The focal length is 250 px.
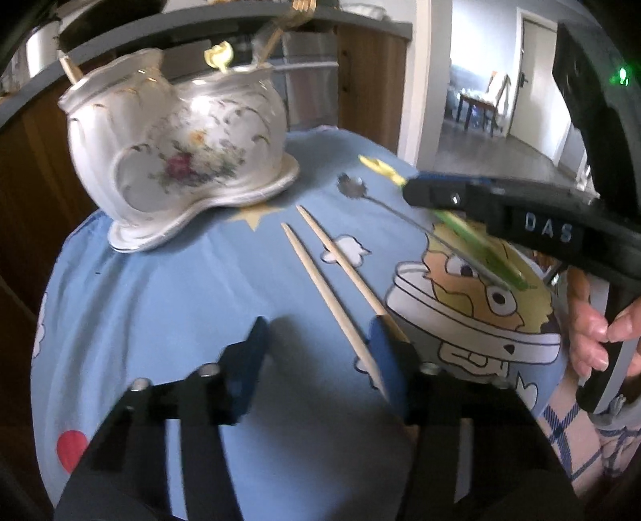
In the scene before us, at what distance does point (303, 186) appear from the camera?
22.6cm

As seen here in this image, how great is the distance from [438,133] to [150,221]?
1348 millimetres

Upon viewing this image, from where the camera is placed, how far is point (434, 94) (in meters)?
0.831

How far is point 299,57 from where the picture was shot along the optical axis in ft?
1.582

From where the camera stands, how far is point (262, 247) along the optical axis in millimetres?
173

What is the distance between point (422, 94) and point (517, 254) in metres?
0.993

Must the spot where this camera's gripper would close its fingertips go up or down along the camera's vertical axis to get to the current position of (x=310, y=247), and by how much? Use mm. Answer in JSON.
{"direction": "up", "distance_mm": 45}

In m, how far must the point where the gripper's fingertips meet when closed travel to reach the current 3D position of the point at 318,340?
0.009

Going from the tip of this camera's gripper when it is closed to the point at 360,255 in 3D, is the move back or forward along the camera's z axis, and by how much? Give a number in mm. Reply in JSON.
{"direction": "forward", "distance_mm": 35}

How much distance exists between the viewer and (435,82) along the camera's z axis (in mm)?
788

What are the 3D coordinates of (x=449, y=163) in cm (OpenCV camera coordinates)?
(95.8, -71.5, 149.6)

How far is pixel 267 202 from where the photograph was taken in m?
0.211

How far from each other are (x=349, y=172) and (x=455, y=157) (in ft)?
6.073

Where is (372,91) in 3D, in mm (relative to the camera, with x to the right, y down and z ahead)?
(203, -632, 733)

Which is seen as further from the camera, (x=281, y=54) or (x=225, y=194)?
(x=281, y=54)

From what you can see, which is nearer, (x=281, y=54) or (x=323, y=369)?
(x=323, y=369)

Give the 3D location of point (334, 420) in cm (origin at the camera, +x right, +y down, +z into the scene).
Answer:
(0.8, 7.2, 9.6)

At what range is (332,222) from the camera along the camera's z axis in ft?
0.622

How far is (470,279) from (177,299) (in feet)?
0.650

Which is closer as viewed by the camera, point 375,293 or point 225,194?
point 375,293

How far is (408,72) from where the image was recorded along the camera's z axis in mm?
772

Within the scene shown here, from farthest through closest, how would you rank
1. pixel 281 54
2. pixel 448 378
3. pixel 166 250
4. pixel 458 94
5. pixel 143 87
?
pixel 458 94
pixel 281 54
pixel 166 250
pixel 143 87
pixel 448 378

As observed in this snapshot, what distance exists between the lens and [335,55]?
54.3 cm

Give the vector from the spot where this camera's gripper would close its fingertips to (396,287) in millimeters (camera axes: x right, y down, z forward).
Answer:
(49, -19, 15)

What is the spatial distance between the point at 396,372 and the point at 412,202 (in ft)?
0.335

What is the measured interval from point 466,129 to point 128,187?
10.476 ft

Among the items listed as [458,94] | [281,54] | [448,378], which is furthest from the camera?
[458,94]
